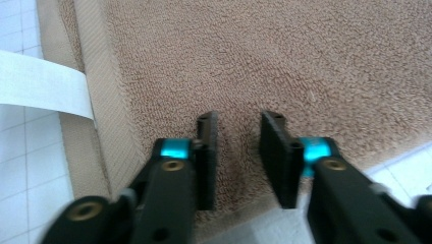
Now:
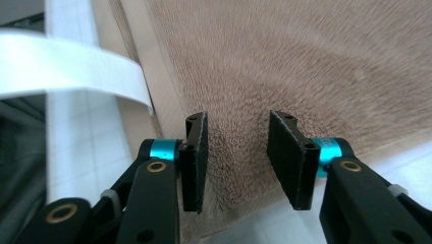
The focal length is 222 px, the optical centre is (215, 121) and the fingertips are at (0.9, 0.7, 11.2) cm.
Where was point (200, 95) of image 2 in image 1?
[151, 111]
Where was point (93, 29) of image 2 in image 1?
[36, 29]
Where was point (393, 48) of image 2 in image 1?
[345, 68]
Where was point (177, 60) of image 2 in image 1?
[128, 73]
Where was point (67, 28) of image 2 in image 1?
[8, 27]
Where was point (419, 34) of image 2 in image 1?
[369, 53]
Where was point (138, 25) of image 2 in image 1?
[88, 28]
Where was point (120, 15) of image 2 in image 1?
[69, 14]
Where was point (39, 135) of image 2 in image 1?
out of view
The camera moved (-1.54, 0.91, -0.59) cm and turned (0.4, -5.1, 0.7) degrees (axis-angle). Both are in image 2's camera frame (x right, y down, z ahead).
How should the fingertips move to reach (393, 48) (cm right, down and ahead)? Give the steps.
Same point in image 1: (345, 68)
Lens distortion: small, but the parallax is too slight for a reliable depth
Depth by eye ≈ 14.1 cm
Right of the camera = (x - centre x) · depth / focal length = (393 - 215) · 14.1 / 222 = 11.3 cm
Down from the camera = (y - centre y) · depth / focal length = (48 - 121) · 14.1 / 222 = -4.6 cm
Offset = (right, down, depth) - fingertips = (11.3, -4.6, 14.1) - (0.9, 0.7, 11.2) = (10.4, -5.3, 2.9) cm
Would the fingertips close on that exact spot? no
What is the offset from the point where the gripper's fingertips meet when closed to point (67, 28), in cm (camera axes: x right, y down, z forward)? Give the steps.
Same point in image 1: (8, 27)
Lens distortion: small
Without the rotation = (8, 27) rotated by (-0.4, 5.1, -0.7) degrees = (42, 38)
Disparity in x = 42 - 67 = -25 px
Pixels from centre = 42 - 215 = -173 px
Depth = (focal length · move right - pixels from centre · move ahead) / disparity = (222 · (-1.54) - (-173) · (-0.59)) / (-25) = (-341.88 - 102.07) / (-25) = -443.95 / (-25) = 17.8 cm
Right of the camera = (x - centre x) · depth / focal length = (67 - 215) · 17.8 / 222 = -11.9 cm
Down from the camera = (y - centre y) · depth / focal length = (28 - 121) · 17.8 / 222 = -7.5 cm
Offset = (right, down, depth) - fingertips = (-11.9, -7.5, 17.8) - (0.9, 0.7, 11.2) = (-12.8, -8.2, 6.6) cm
Would the fingertips close on that exact spot? no
